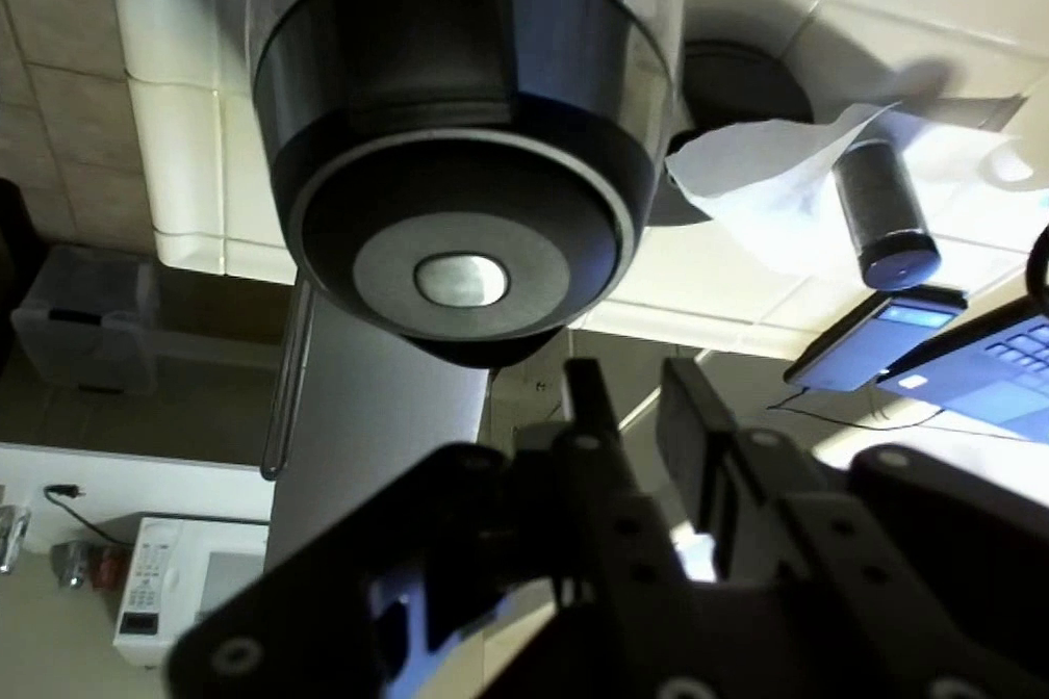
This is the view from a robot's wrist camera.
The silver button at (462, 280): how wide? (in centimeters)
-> 2.6 centimeters.
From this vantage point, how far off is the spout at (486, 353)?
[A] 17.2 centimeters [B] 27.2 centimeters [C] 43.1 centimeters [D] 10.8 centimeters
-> [B]
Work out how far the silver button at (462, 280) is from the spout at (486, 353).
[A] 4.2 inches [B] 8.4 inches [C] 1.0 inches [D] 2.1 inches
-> [D]
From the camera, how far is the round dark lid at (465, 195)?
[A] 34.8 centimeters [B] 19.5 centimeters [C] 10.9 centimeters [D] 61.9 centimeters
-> [B]
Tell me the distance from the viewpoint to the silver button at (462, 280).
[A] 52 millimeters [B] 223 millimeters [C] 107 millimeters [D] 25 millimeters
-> [B]
